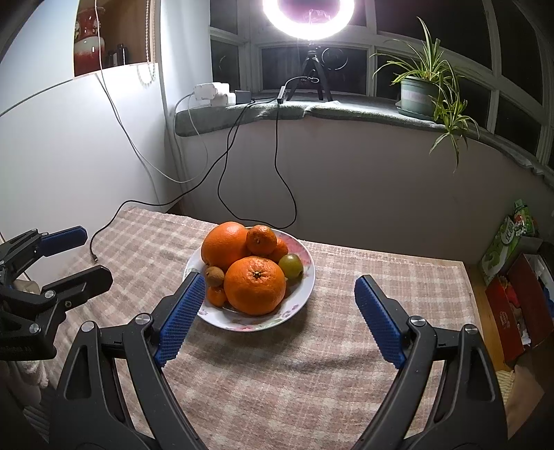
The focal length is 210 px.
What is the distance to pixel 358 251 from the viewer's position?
0.343 meters

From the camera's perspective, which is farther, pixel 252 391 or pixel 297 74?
pixel 297 74

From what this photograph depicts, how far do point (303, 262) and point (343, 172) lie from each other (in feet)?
1.125

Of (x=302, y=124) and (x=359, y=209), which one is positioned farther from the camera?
(x=359, y=209)

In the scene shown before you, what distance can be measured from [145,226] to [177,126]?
1.195 feet

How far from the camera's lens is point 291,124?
509mm

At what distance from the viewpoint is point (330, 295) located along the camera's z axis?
27.3cm

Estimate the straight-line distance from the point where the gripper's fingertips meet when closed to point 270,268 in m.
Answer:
0.114

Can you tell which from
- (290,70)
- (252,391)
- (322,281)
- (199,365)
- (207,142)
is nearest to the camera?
(252,391)

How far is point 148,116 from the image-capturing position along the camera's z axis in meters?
0.521

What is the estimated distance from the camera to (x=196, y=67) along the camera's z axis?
64.0 centimetres

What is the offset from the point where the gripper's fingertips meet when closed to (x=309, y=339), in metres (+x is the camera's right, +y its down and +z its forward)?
(0.035, 0.106, 0.092)

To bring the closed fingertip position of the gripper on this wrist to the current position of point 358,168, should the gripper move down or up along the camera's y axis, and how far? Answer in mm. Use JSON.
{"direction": "up", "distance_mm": 170}

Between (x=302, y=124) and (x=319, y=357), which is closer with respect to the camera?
(x=319, y=357)

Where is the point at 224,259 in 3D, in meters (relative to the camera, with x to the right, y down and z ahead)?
(-0.068, 0.051, 0.262)

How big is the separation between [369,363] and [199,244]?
32.8cm

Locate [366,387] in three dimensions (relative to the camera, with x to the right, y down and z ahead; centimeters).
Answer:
(9.5, 18.3, 16.3)

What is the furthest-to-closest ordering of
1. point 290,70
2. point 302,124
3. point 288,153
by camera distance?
1. point 290,70
2. point 288,153
3. point 302,124

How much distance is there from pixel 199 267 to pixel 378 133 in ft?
1.595

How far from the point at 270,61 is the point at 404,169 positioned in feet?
3.559

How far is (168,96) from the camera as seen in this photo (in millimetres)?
561

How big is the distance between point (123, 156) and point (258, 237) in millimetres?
506

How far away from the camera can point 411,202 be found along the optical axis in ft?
1.714

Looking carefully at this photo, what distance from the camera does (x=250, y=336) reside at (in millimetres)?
227

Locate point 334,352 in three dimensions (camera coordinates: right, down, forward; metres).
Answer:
(0.064, 0.153, 0.205)

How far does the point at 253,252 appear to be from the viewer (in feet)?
0.875

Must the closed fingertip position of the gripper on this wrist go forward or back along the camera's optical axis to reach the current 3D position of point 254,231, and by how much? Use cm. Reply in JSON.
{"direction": "forward", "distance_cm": 13.6}
